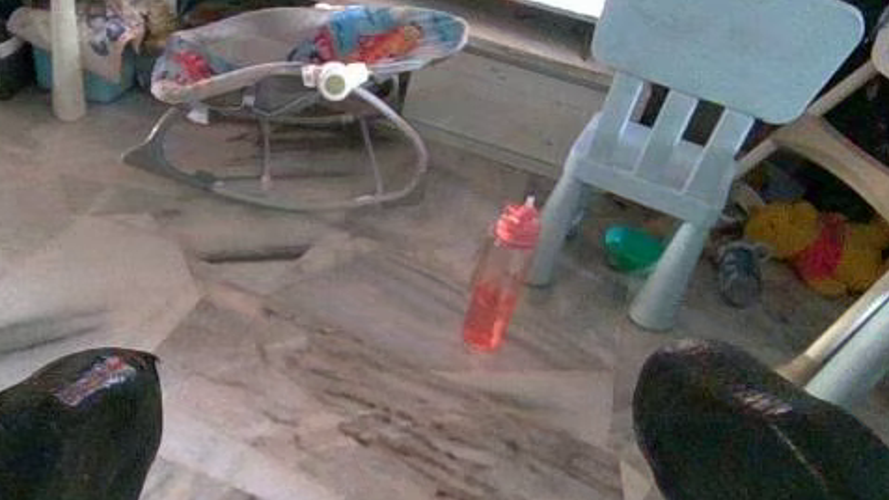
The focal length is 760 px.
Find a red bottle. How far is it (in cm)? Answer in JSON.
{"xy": [504, 260], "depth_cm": 123.0}
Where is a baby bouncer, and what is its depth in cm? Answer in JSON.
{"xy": [310, 68], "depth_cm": 144.0}
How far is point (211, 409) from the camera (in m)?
1.119
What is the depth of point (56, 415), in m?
0.075
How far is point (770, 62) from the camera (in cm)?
114.1
